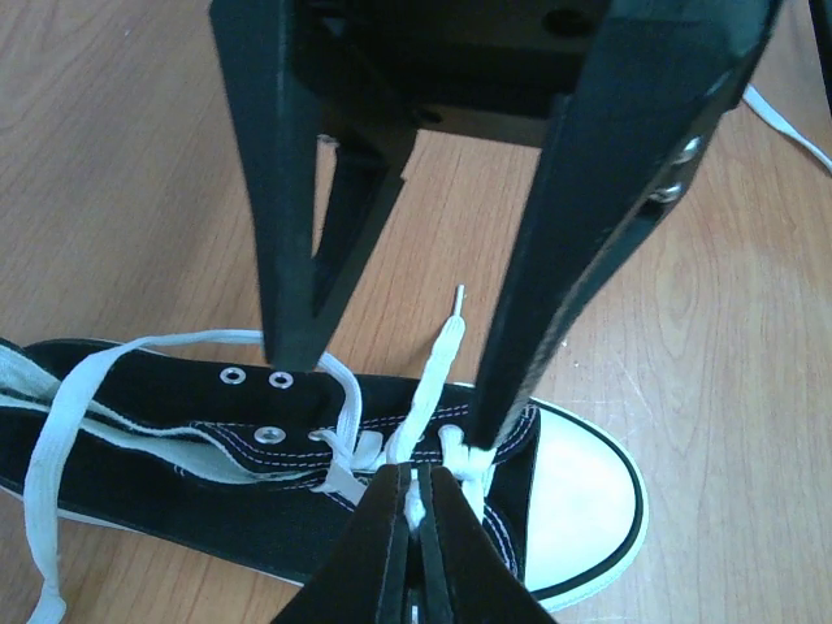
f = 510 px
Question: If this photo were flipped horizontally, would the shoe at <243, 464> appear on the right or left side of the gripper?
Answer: Right.

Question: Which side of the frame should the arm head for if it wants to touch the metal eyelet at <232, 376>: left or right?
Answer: Left.

